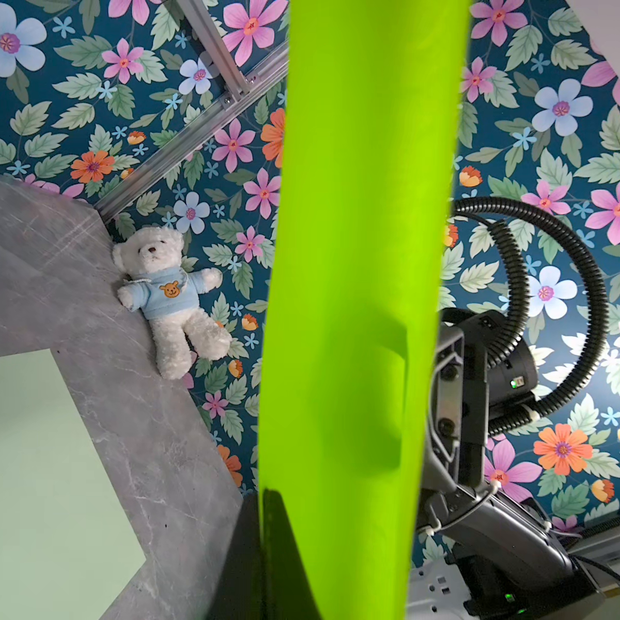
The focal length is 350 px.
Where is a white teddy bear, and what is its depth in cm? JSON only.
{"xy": [165, 289], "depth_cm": 71.8}
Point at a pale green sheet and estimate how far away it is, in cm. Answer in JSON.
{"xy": [3, 515], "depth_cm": 35.2}
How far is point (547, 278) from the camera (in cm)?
62.1
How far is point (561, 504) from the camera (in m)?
0.640
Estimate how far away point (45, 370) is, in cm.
47.5
